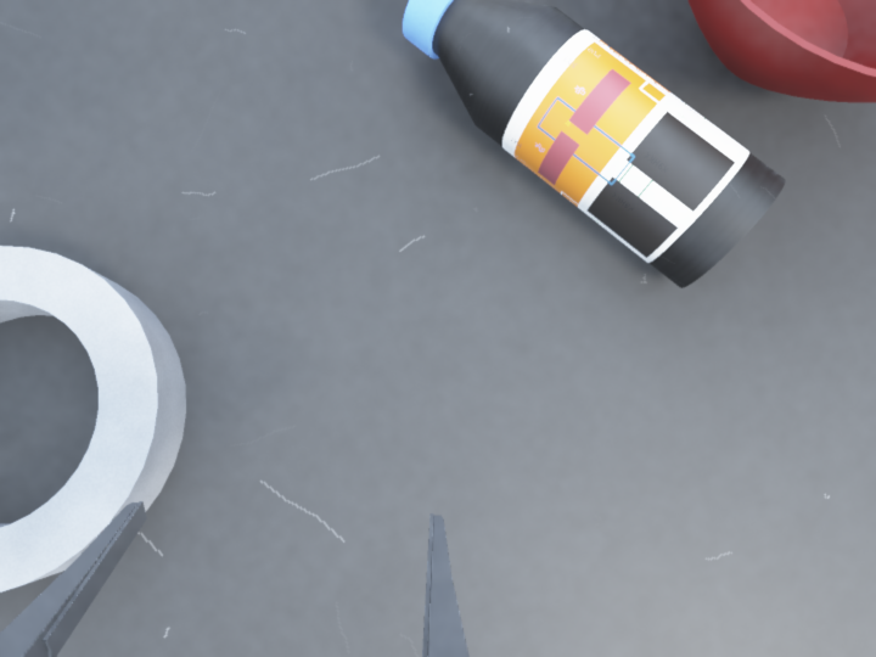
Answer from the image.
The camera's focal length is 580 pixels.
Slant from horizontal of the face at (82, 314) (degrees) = 0
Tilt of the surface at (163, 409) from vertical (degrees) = 0
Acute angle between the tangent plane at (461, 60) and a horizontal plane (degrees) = 62
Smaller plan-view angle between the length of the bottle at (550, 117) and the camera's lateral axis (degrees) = 41
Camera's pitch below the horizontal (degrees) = 78
